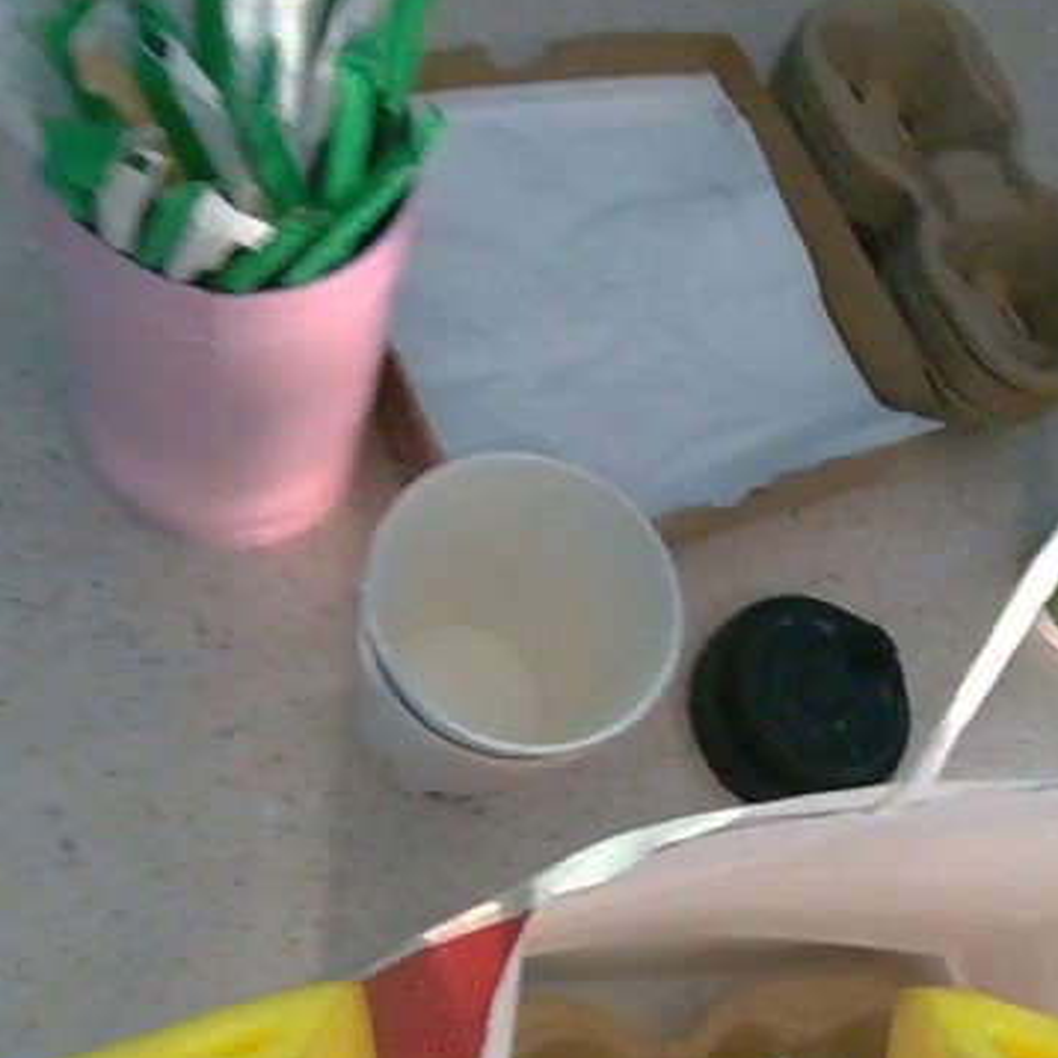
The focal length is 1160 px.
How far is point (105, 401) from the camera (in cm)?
35.1
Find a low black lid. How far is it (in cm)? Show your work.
Position in the image: (801, 700)
Opposite edges: (693, 710), (901, 679)
Span in the image = sqrt((901 - 693)^2 + (710 - 679)^2) = 210 px
Actual span: about 8.3 cm
Distance from the camera = focal length * actual span / span in the image = 1160 * 8.3 / 210 = 45.8 cm
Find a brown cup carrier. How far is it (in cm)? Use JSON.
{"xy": [1050, 285], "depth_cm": 53.6}
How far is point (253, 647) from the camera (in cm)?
41.4
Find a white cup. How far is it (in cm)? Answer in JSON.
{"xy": [526, 623], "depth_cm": 39.9}
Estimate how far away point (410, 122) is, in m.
0.256
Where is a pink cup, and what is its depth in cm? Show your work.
Position in the image: (220, 404)
Opposite edges: (75, 369), (375, 379)
Span in the image = sqrt((375 - 75)^2 + (379 - 369)^2) = 300 px
Actual span: about 8.8 cm
Distance from the camera = focal length * actual span / span in the image = 1160 * 8.8 / 300 = 34.0 cm
